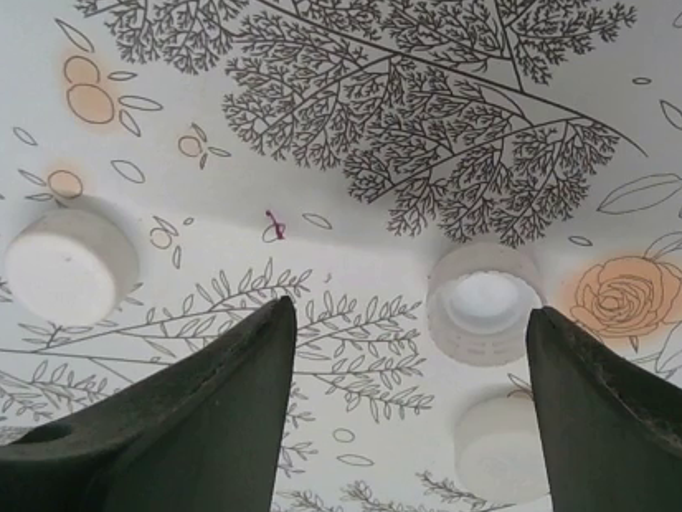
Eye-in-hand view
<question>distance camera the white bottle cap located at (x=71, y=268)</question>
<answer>about 0.161 m</answer>
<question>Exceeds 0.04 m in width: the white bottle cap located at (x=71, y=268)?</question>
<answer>no</answer>
